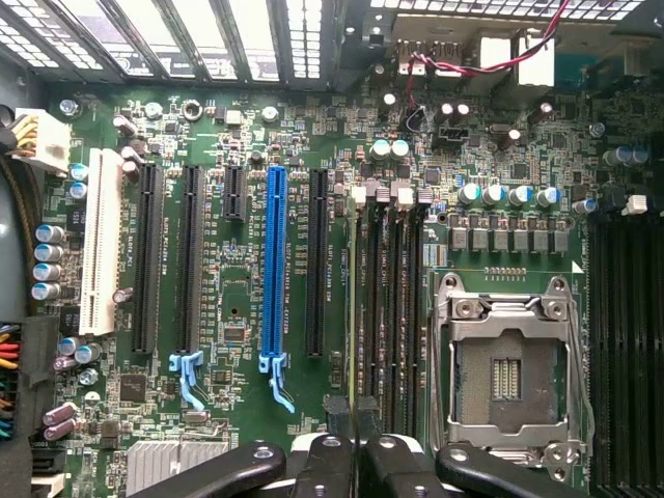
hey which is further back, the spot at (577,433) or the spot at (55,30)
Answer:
the spot at (577,433)
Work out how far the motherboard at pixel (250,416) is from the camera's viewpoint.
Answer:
~19.9 cm
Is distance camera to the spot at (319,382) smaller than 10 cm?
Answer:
nope
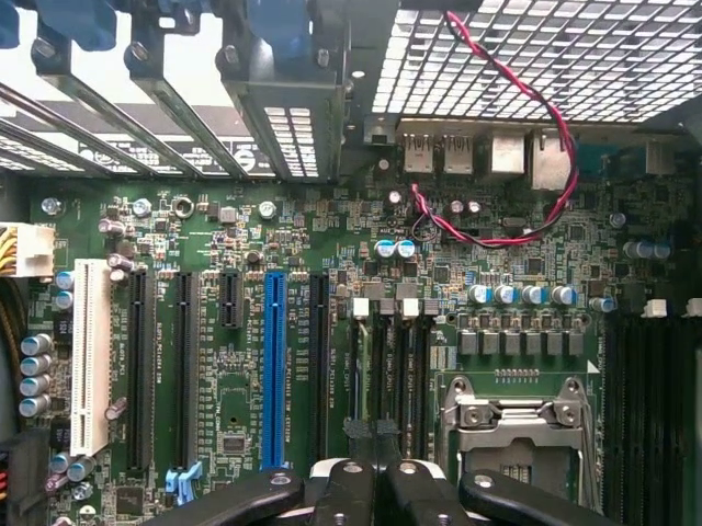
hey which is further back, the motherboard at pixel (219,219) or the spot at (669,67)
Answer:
the motherboard at pixel (219,219)
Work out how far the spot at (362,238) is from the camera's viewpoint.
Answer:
~20.8 cm
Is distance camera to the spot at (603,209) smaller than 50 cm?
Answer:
yep
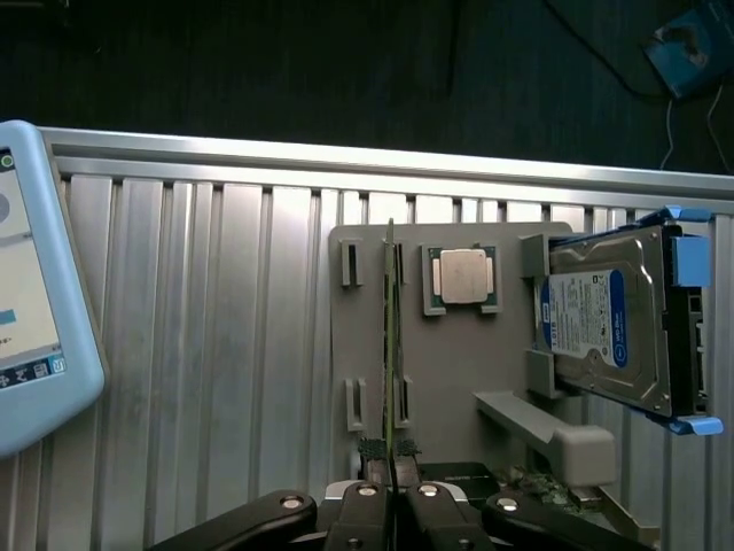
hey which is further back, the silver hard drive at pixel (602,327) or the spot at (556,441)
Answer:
the silver hard drive at pixel (602,327)
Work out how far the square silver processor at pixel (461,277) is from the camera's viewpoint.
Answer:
~36.0 cm
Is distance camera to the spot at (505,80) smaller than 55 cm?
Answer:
nope
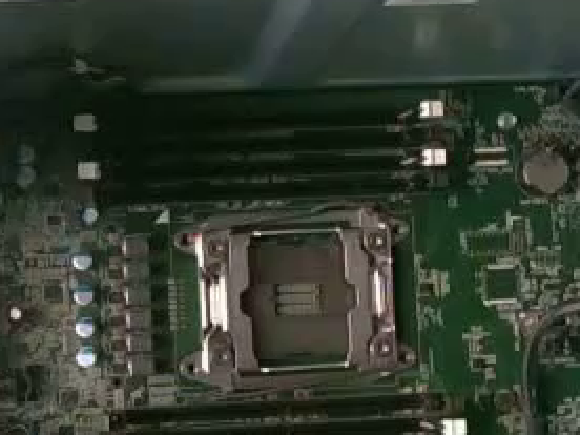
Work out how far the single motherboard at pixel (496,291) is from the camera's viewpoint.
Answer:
~38.4 cm
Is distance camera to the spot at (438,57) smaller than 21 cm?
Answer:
nope
